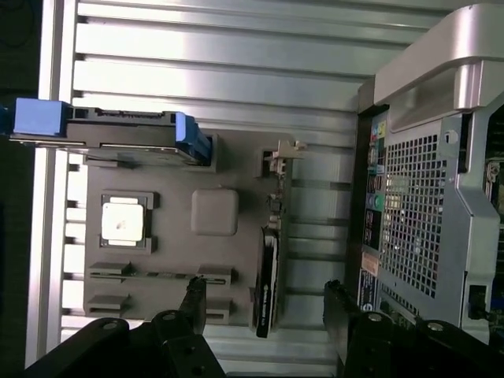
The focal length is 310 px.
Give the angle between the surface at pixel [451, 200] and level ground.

90°

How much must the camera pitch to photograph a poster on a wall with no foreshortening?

89°

